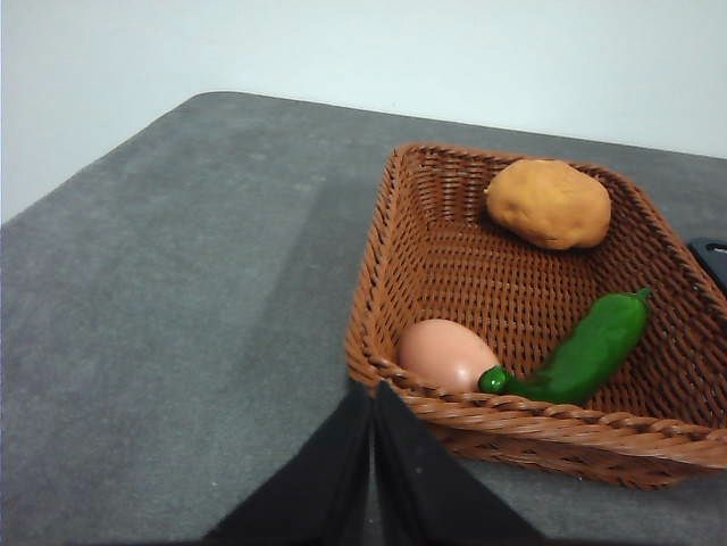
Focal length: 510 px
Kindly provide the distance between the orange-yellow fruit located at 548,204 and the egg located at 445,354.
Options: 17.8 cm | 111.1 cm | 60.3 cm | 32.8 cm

17.8 cm

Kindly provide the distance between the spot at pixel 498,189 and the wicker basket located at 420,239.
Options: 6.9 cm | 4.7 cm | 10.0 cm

6.9 cm

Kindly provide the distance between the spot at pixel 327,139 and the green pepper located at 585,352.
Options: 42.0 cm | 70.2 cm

42.0 cm

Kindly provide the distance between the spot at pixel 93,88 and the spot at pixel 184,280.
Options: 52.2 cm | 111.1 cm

52.2 cm

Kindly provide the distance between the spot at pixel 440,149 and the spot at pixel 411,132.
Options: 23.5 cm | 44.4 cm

23.5 cm

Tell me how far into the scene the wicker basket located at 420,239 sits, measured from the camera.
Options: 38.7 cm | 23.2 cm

38.7 cm

